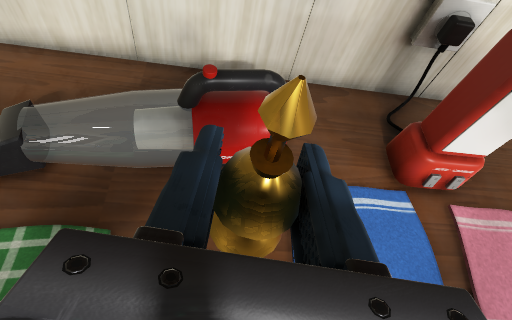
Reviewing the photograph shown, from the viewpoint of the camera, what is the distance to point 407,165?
455mm

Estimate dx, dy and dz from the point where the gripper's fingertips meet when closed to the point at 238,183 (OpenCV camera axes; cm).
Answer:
(-0.8, 1.0, -4.3)

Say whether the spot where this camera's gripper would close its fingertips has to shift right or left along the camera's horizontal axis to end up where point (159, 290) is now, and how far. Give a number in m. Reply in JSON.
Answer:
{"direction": "left", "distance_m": 0.019}

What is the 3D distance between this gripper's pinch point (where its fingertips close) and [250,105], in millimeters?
231

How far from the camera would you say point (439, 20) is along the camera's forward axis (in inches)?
18.00

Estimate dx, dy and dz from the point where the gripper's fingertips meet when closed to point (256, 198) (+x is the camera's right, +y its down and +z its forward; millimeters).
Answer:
(-1, 15, -45)

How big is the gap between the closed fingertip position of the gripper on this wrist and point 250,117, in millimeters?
223

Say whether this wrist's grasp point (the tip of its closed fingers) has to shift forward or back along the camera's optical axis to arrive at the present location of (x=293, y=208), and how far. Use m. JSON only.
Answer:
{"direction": "back", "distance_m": 0.037}

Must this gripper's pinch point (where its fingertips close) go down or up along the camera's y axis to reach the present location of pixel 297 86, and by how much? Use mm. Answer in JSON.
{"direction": "up", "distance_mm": 18}

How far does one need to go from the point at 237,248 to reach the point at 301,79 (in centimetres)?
9.5

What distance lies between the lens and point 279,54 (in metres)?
0.532

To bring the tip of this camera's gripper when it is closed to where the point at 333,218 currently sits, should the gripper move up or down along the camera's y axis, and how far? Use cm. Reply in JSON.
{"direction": "down", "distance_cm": 2.1}

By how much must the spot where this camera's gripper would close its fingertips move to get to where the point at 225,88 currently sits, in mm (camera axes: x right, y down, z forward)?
(-36, -81, 186)

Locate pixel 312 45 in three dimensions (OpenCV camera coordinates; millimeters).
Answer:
(98, -199, 517)

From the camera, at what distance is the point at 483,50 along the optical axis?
20.74 inches

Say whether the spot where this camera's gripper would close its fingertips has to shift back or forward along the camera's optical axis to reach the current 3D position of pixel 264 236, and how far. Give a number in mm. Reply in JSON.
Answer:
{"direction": "back", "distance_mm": 33}

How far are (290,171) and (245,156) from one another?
18 millimetres

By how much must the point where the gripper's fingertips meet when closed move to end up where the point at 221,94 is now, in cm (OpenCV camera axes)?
(-4.5, -8.2, 22.3)

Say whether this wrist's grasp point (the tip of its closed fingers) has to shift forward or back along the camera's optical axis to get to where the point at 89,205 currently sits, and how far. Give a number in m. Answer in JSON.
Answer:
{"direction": "forward", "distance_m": 0.224}

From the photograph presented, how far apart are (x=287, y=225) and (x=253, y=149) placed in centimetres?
3.8
